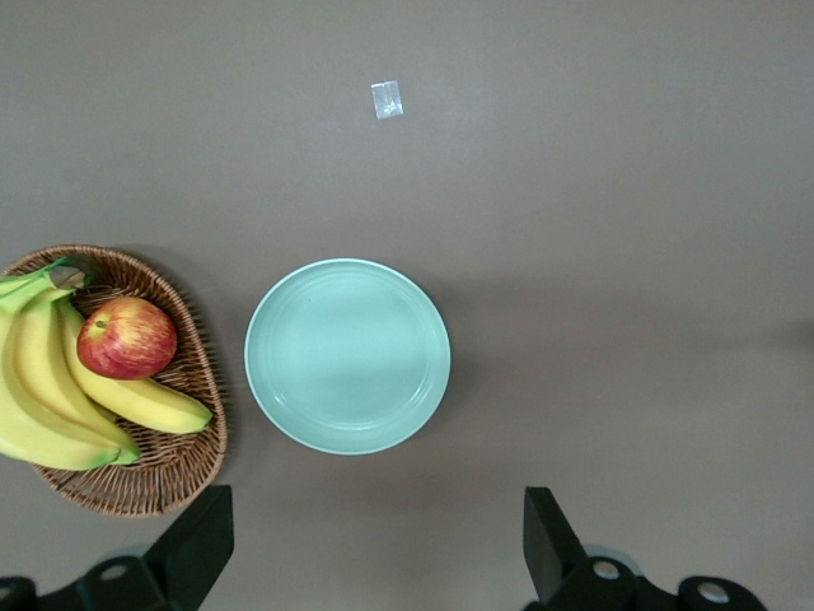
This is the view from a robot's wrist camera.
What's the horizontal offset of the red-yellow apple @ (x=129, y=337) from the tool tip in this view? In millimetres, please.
229 left
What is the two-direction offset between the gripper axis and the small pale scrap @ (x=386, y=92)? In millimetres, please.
13 left, then 235 up
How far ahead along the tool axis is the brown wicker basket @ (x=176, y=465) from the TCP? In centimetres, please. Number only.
34
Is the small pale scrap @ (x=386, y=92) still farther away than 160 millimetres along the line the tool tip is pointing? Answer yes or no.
Yes.
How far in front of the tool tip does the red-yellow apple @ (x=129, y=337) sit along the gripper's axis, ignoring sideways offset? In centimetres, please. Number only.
25
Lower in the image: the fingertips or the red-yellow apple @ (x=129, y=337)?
The fingertips.
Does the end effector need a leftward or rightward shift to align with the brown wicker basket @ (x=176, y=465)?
left
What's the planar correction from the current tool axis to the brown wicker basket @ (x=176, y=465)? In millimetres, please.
236 left, then 129 down
